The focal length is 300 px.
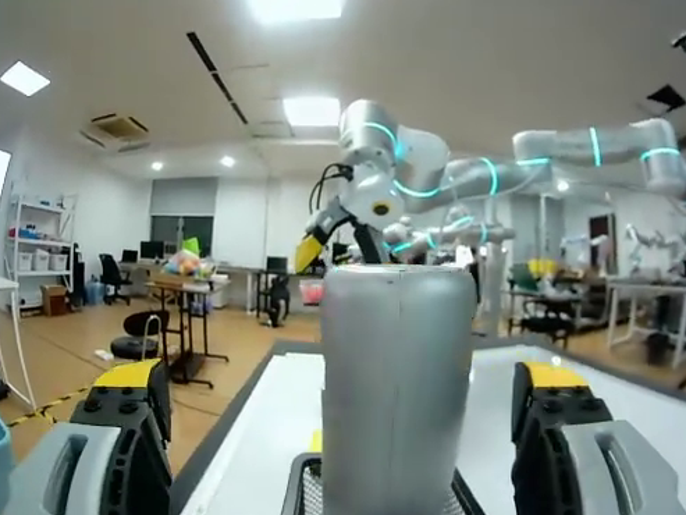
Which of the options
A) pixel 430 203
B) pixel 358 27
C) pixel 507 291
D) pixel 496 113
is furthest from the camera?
pixel 496 113

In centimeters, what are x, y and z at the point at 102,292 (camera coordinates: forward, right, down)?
(364.3, -396.0, 66.4)

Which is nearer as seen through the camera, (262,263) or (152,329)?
(152,329)

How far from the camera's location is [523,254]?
491.0 centimetres

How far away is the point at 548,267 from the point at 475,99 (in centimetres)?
290.5

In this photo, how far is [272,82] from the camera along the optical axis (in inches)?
94.57

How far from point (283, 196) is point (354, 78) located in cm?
289.0

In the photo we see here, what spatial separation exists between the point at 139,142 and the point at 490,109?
4680 millimetres

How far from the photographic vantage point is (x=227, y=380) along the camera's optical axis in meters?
2.070

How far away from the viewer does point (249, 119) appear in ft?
10.184

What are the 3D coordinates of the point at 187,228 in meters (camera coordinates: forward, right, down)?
(4.832, -2.842, -0.484)

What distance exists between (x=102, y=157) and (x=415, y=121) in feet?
15.999

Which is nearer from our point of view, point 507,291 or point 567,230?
point 507,291

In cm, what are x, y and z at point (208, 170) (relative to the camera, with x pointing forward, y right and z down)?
(462.8, -237.6, -149.5)

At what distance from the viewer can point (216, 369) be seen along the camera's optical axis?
7.350ft

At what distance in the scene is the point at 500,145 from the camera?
3473mm

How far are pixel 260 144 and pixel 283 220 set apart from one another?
153.9 centimetres

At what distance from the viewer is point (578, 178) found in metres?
3.802

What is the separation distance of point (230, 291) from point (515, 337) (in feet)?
16.142

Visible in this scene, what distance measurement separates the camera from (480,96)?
2411 millimetres

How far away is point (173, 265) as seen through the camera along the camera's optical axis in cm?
186.0

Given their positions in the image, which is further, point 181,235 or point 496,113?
point 181,235

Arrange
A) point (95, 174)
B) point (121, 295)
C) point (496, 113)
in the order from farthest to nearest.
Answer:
point (121, 295) → point (95, 174) → point (496, 113)
